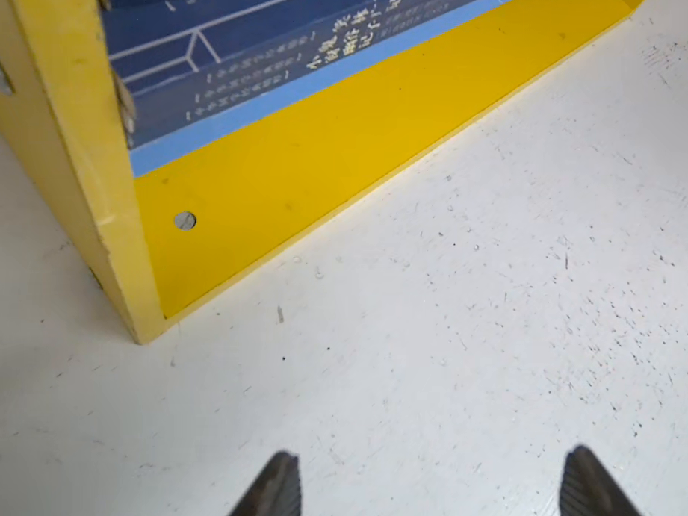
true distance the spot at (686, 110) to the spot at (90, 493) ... 506 mm
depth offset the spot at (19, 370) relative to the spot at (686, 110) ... -171 mm
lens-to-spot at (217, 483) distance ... 245 mm
